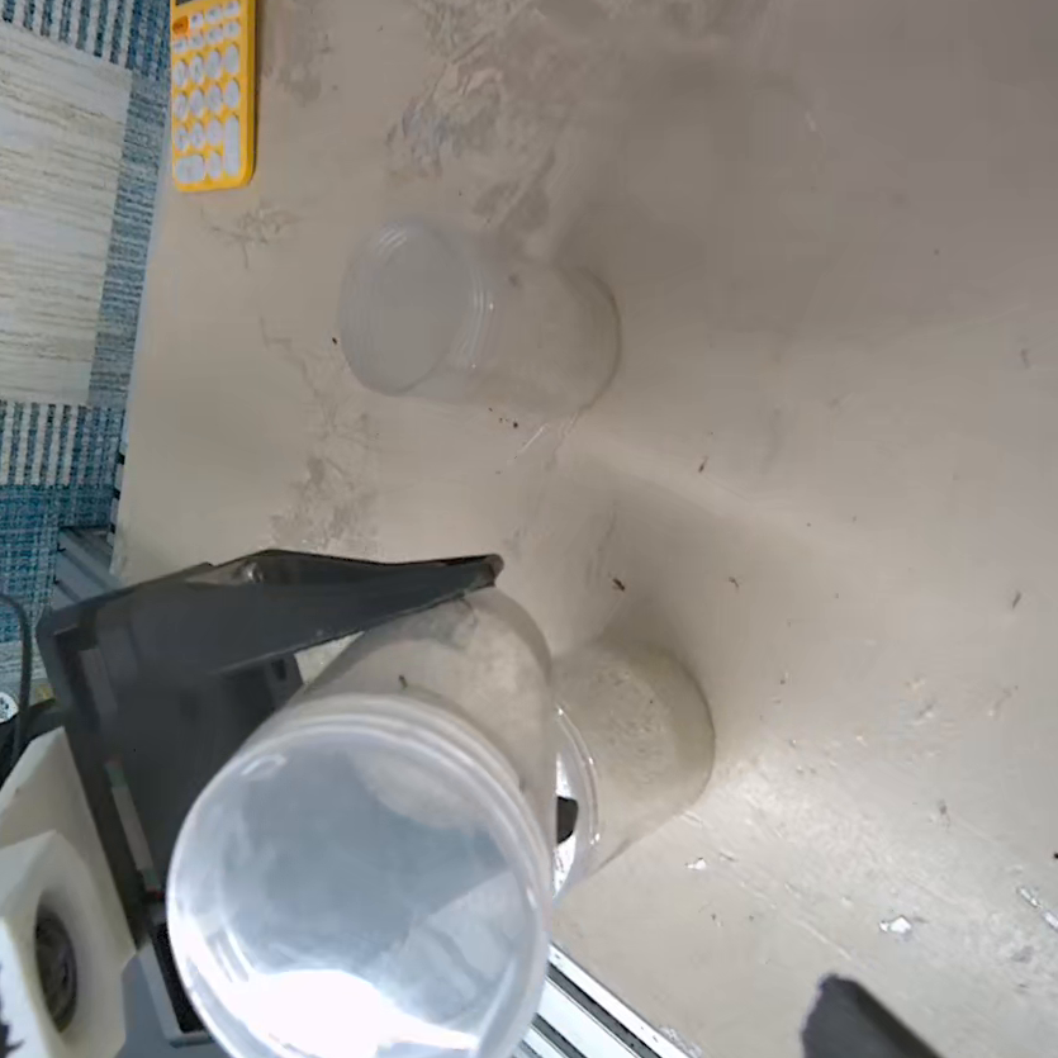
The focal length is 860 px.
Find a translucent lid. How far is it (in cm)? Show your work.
Location: (357, 876)
Edges: (166, 908), (551, 908)
Size in pixels = 551 - 166 = 385 px
Actual size ≈ 5.3 cm
Distance from the camera = focal length × actual size / size in pixels = 860 × 5.3 / 385 = 11.8 cm
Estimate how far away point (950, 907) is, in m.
0.324
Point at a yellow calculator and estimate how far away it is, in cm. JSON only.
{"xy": [213, 89], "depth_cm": 57.1}
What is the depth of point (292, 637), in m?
0.190
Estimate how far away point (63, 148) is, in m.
0.657
